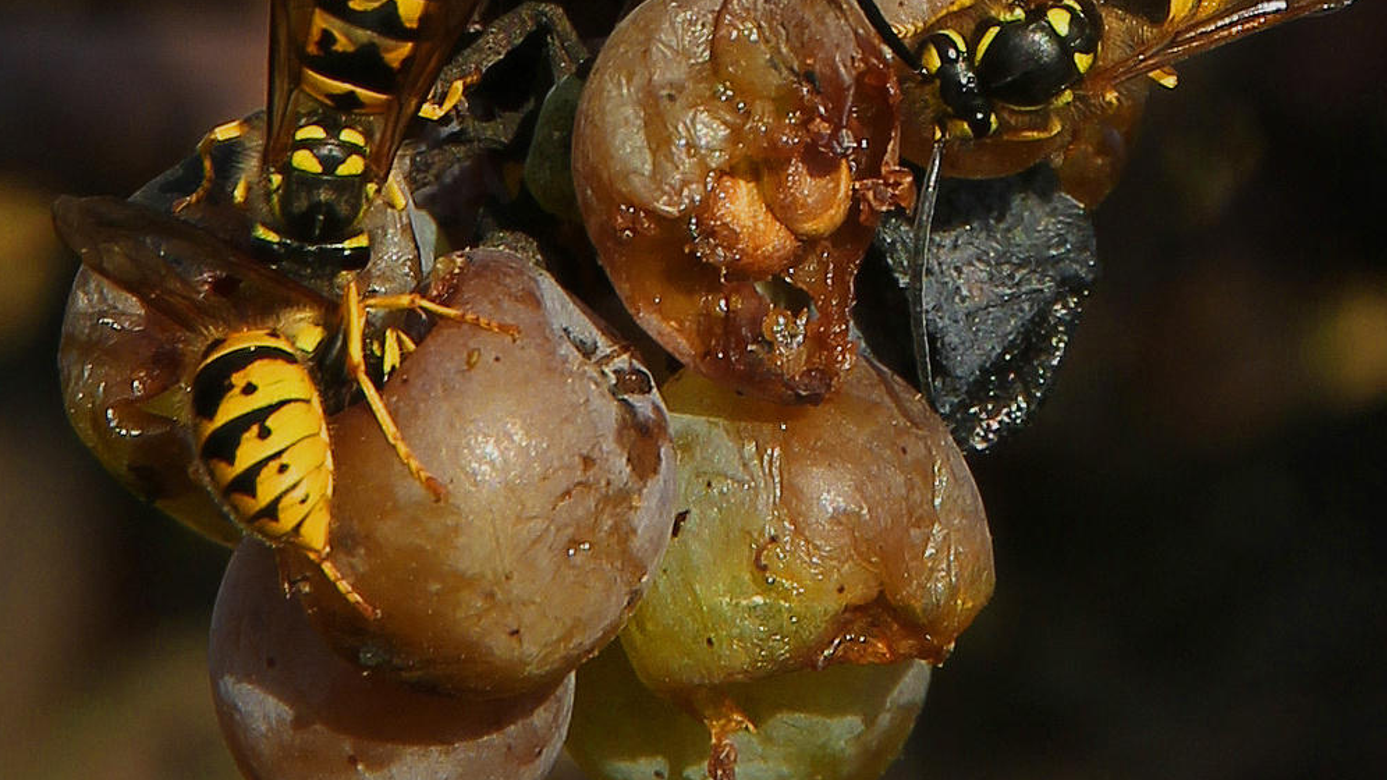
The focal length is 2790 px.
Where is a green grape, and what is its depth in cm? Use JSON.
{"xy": [770, 755], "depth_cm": 11.4}
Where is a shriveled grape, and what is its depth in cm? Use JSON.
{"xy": [506, 490], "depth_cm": 9.9}
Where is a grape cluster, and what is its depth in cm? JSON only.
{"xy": [695, 120], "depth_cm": 9.9}
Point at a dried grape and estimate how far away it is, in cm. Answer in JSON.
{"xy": [364, 730], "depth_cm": 11.0}
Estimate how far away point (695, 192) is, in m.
0.10
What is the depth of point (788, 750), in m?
0.11
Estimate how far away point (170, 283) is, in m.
0.11
